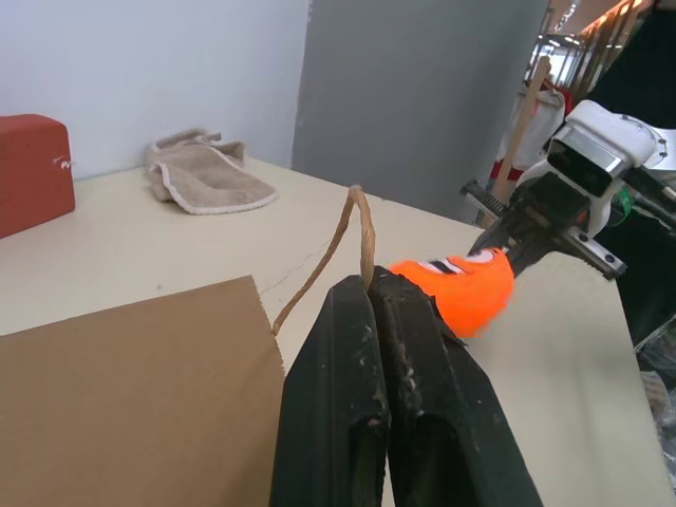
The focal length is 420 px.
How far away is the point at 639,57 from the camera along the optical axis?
0.826 meters

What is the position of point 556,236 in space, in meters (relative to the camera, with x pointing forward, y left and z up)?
(0.269, -0.143, 0.013)

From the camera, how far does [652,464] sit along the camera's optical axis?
1.072 feet

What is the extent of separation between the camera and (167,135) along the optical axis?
0.709 m

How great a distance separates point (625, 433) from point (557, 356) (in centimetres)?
9.1

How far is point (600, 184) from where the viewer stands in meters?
0.231

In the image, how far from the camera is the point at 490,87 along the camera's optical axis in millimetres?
946

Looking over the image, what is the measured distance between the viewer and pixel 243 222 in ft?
1.891

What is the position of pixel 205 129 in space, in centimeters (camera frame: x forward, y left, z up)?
(77.5, 24.6, 23.7)

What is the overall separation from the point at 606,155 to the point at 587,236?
0.220 ft

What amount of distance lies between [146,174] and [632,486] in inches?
27.60

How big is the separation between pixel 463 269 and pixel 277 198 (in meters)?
0.457

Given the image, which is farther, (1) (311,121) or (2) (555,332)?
(1) (311,121)

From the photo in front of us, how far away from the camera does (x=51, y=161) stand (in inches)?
18.74

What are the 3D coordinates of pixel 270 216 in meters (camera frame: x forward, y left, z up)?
(0.607, 0.096, 0.058)

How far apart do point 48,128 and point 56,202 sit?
88 mm

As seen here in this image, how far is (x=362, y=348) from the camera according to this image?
6.3cm

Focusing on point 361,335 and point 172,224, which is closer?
point 361,335

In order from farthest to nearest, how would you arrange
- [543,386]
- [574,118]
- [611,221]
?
[543,386]
[611,221]
[574,118]

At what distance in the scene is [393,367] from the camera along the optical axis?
0.063 metres

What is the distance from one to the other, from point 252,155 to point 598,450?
2.656 feet

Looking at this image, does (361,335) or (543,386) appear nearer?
(361,335)

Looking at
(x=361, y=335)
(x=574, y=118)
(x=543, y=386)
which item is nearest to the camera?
(x=361, y=335)
